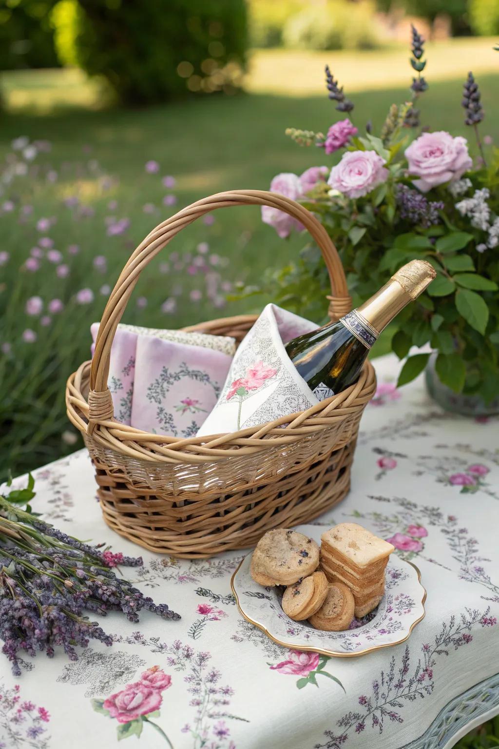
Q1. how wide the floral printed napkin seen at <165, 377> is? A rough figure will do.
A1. Around 0.14 meters

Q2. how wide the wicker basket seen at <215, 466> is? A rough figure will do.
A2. Around 0.39 meters

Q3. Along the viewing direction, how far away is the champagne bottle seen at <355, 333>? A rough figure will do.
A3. Around 1.18 meters

